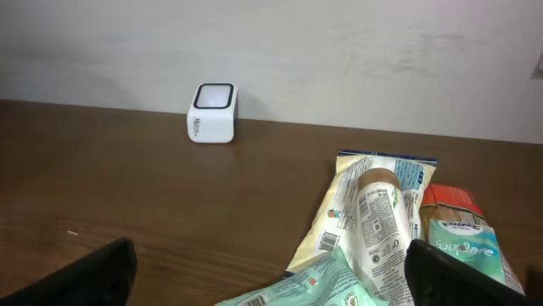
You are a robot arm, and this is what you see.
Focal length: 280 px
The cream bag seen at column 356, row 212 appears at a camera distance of 30 centimetres.
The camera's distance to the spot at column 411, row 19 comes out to 51 centimetres.
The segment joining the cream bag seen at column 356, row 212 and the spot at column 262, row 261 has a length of 12 centimetres.
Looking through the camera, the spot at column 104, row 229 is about 34 centimetres away.
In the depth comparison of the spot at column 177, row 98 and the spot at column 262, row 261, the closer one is the spot at column 262, row 261.
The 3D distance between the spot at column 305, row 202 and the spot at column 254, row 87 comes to 34 centimetres.
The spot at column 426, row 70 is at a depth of 54 centimetres.
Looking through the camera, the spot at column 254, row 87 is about 63 centimetres away.
